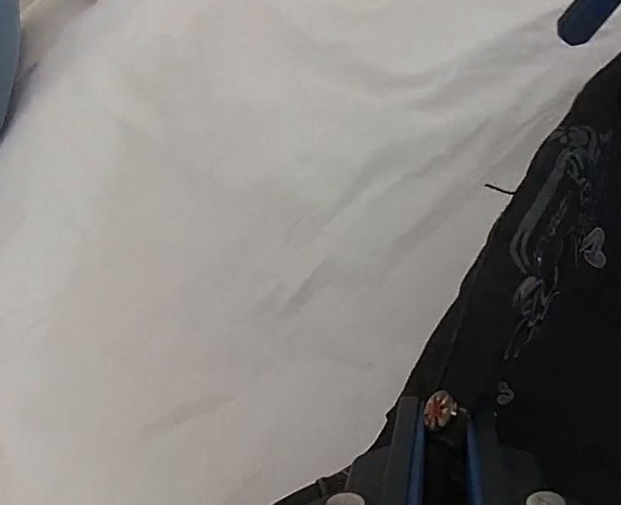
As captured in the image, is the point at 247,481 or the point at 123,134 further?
the point at 123,134

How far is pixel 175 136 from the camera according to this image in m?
0.332

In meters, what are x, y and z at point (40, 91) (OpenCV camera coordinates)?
(-0.356, -0.198, 0.538)

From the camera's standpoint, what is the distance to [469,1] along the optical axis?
30.8cm

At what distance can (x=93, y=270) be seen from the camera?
0.306 metres

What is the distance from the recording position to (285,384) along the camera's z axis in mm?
215

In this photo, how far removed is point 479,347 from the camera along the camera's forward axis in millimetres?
112

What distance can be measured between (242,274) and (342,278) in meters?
0.054

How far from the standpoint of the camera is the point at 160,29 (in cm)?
46.1

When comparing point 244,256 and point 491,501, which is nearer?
point 491,501

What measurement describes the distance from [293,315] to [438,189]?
0.092m

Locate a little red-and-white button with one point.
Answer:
(440,413)

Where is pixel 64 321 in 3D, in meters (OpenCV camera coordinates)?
(-0.166, 0.042, 0.297)

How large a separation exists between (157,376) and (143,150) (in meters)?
0.171

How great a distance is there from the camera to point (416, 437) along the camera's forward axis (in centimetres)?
9.7

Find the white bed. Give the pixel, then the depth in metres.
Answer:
(241, 168), 0.286 metres

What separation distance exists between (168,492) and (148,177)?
199 millimetres

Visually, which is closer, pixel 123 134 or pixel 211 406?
pixel 211 406

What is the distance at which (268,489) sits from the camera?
194mm
